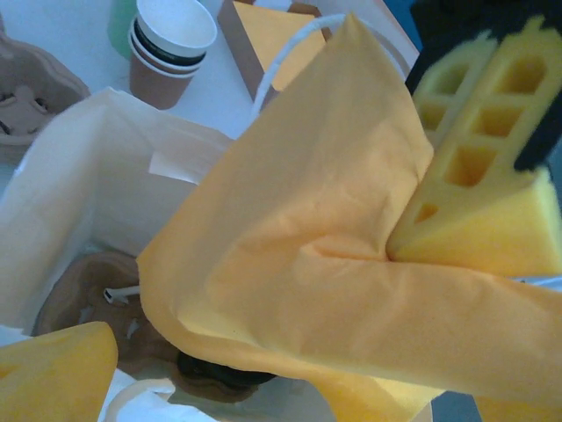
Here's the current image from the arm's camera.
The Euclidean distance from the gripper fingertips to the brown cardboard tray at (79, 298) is 0.295 metres.
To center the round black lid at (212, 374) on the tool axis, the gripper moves 0.060 metres left and 0.175 metres down.
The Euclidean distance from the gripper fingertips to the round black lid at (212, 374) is 0.226 metres.
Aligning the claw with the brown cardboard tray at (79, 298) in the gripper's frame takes 0.189 metres left and 0.138 metres down.
